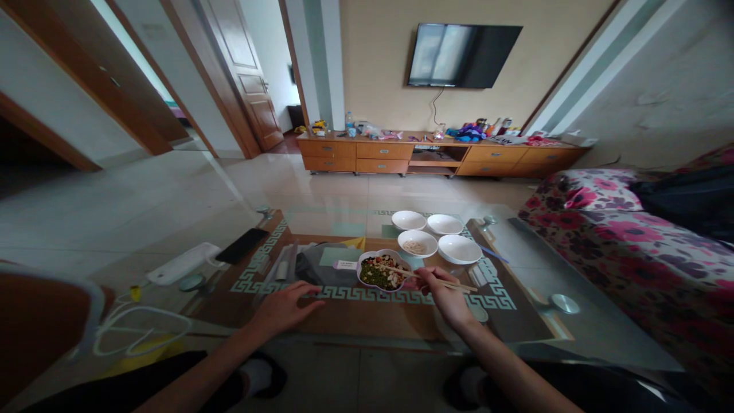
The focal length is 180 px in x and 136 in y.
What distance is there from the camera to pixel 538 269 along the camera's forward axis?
3.566 feet

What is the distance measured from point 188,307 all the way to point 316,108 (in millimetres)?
2049

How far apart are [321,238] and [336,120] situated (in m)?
1.582

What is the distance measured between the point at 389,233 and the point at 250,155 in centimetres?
269.7

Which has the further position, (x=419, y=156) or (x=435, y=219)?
(x=419, y=156)

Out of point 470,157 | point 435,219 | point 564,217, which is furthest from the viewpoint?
point 470,157

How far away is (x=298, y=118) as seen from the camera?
150.56 inches

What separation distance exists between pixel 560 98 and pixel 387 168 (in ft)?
5.803

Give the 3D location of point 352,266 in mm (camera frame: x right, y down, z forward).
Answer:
(-31, 208, 470)

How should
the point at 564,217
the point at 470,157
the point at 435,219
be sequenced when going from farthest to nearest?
the point at 470,157
the point at 564,217
the point at 435,219

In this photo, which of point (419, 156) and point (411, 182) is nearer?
point (419, 156)

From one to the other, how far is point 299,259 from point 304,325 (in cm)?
39.3

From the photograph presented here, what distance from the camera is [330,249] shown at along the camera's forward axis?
23.00 inches

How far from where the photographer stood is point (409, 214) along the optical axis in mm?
641

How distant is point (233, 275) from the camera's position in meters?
0.581

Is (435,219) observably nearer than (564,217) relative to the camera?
Yes

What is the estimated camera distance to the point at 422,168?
74.81 inches

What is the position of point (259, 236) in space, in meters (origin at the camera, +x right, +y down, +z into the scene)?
(-0.352, 0.129, 0.601)

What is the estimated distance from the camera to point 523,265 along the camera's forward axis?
1.117 metres

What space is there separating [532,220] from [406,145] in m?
1.234

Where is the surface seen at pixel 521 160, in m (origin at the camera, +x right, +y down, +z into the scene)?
(1.566, -0.611, 1.771)

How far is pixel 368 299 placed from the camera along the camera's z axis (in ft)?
1.445

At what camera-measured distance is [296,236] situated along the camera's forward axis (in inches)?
41.26
